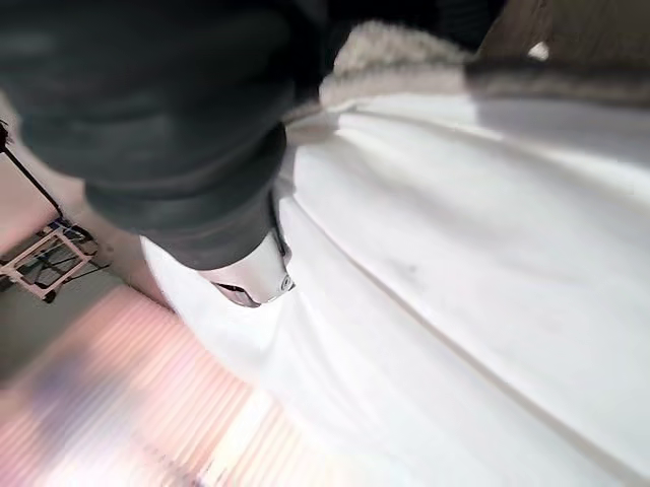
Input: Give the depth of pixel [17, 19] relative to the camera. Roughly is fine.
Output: 11 centimetres
